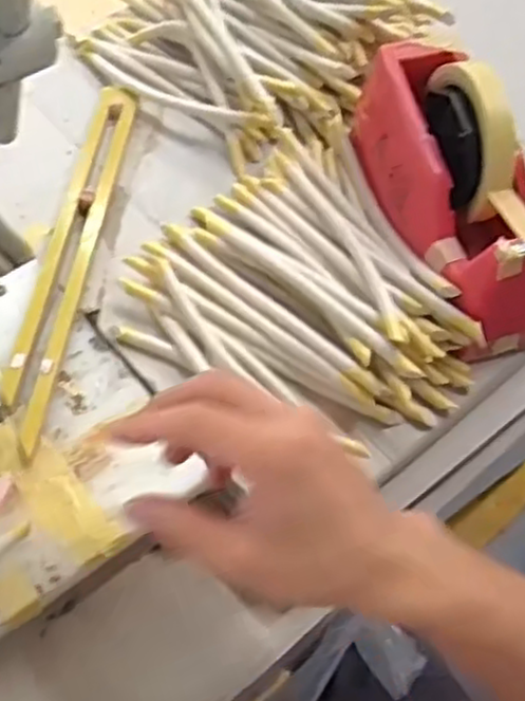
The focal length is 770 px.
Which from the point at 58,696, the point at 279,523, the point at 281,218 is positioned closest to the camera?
the point at 279,523

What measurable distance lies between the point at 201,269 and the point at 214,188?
8.5cm

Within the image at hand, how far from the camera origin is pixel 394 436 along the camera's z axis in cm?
47.6

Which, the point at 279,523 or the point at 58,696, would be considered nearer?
the point at 279,523

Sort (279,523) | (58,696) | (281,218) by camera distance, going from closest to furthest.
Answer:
(279,523) < (58,696) < (281,218)

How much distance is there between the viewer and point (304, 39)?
23.06 inches

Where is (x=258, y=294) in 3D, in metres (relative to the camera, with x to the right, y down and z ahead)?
(-0.003, -0.036, 0.499)

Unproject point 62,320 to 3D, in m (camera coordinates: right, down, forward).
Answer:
(-0.129, -0.019, 0.495)

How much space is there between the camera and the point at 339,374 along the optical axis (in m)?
0.463

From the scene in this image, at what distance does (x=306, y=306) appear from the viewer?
1.594ft

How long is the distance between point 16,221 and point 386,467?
30.6 cm

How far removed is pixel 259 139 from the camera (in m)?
0.587

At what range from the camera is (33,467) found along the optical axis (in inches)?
17.62

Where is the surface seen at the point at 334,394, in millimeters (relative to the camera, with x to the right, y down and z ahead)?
(43, 27, 470)

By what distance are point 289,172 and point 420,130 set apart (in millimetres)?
96

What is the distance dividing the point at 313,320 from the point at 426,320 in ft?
0.231

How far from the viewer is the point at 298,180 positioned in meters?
0.537

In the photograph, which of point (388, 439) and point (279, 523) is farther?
point (388, 439)

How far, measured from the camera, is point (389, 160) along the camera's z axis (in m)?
0.523

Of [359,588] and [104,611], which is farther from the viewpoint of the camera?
[104,611]

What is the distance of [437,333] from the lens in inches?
18.90

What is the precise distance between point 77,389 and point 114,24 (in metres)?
0.336

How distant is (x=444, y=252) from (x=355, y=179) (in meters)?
0.107
